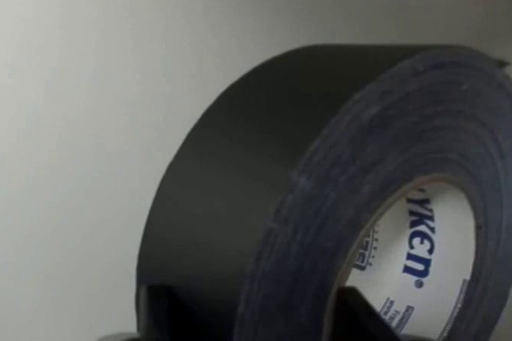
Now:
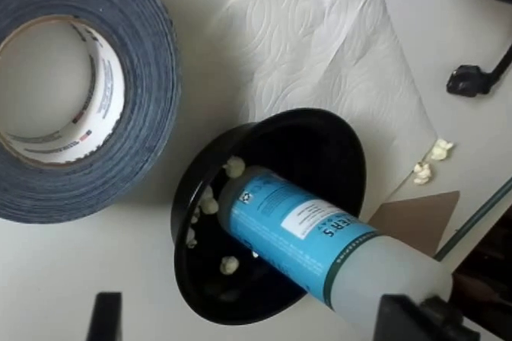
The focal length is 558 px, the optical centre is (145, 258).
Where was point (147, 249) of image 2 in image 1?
out of view
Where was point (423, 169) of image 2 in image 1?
out of view
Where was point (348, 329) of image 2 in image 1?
out of view
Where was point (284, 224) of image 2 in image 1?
out of view
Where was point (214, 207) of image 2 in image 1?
out of view
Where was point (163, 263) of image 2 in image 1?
out of view
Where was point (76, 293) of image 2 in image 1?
out of view
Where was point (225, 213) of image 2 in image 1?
out of view
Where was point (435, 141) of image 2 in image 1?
out of view
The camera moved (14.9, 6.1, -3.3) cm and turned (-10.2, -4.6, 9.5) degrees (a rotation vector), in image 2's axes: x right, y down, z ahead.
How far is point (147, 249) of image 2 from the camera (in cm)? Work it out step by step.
Match in image 1: out of view, so can't triangulate
Estimated depth ≈ 45.0 cm
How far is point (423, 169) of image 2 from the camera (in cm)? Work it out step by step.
Match in image 1: out of view, so can't triangulate
Estimated depth ≈ 58.0 cm
